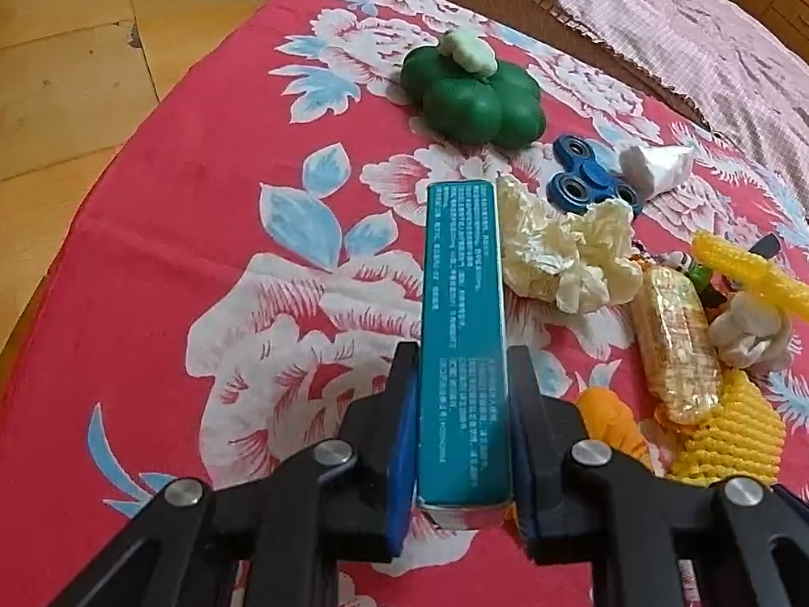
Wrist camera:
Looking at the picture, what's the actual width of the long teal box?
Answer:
19 mm
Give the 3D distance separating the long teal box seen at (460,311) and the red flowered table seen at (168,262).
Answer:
129 mm
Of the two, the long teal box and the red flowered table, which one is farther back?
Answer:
The red flowered table
